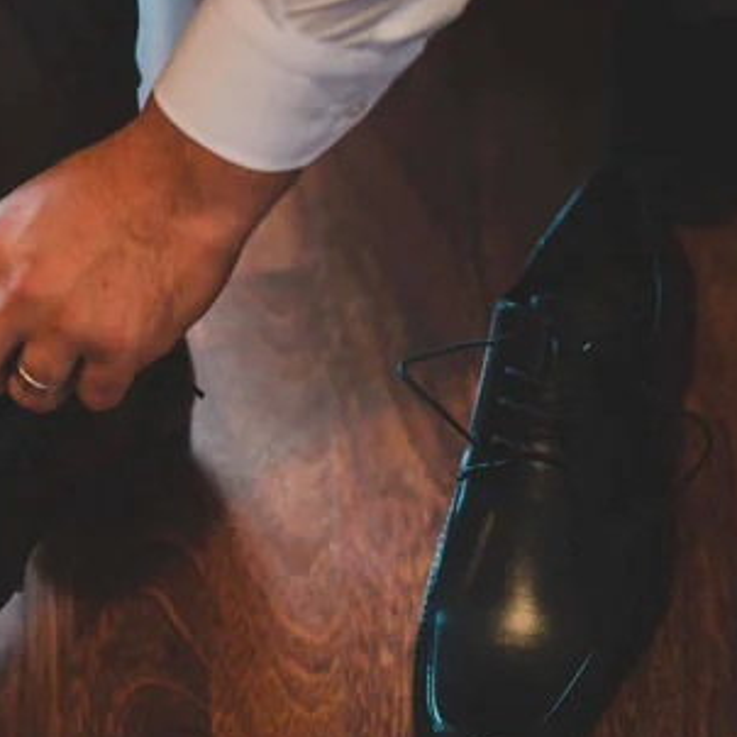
### Could you tell me how far apart the black leather shoe seen at (555, 511) and the spot at (240, 650) really are?
[a] 16.4 centimeters
[b] 7.7 centimeters
[c] 34.7 centimeters
[a]

### What's the distance from my viewpoint to the black leather shoe seen at (555, 511)?
[a] 98.9 centimeters
[b] 144.7 centimeters
[a]

### What distance is the shirt cuff seen at (269, 81) from the camera at?
[a] 83.1 centimeters
[b] 48.0 centimeters
[a]

